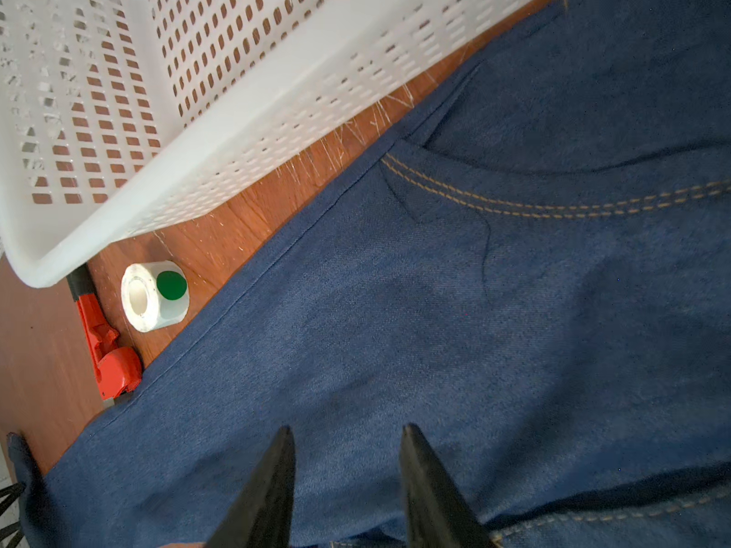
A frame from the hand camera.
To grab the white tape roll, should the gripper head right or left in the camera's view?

left

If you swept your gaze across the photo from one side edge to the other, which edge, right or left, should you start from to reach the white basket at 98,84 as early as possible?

left

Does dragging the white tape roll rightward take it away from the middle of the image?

no

